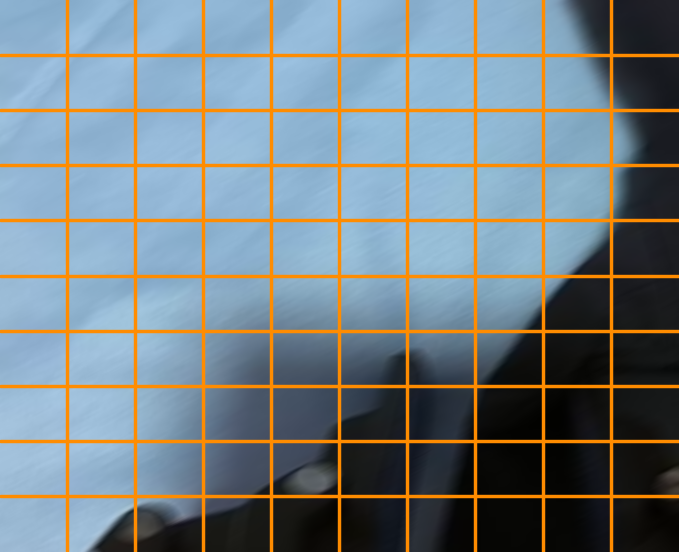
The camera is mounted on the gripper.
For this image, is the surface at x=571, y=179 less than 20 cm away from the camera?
yes

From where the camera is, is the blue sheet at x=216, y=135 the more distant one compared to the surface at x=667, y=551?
yes

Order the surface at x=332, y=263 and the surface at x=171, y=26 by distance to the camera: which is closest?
the surface at x=332, y=263

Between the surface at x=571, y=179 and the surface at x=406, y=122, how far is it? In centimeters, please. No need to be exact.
around 5 cm

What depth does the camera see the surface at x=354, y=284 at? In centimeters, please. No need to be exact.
around 13 cm

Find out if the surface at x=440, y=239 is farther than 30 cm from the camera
no

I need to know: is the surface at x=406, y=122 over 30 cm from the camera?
no

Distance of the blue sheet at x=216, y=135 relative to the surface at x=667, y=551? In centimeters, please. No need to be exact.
around 14 cm

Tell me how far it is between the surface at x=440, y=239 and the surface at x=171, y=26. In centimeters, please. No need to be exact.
around 12 cm

